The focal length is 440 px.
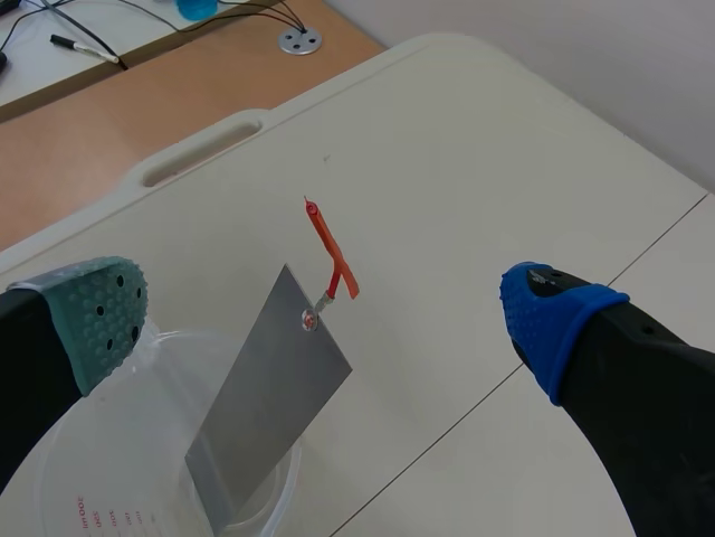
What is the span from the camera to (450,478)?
23.0 centimetres

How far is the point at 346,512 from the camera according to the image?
223 mm

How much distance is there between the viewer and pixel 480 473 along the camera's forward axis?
0.231 meters

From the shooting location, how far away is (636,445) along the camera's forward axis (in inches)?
2.89

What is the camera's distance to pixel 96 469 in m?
0.172

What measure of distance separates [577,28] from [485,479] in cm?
47.4

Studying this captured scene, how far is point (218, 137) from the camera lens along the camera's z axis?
1.173ft

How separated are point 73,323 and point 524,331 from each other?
0.097 metres

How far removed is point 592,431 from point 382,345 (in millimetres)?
184

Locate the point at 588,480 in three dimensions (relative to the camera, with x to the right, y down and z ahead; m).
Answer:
(0.119, 0.114, 0.229)

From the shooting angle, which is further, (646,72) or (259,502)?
(646,72)

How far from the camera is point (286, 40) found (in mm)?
754

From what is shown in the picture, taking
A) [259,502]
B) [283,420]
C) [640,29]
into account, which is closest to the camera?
[283,420]

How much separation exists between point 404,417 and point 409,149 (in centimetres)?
20.1

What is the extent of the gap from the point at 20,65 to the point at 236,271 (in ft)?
2.348

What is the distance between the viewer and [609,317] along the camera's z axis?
0.264ft

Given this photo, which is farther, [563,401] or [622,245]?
[622,245]

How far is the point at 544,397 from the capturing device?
250mm

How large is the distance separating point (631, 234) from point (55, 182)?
69.6 cm

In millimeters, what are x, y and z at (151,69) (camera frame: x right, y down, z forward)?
(-353, -327, 720)

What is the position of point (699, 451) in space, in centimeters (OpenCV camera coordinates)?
(4.8, 2.6, 6.1)

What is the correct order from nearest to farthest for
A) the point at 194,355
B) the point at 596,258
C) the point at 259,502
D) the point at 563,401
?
the point at 563,401 → the point at 194,355 → the point at 259,502 → the point at 596,258

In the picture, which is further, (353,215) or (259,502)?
(353,215)
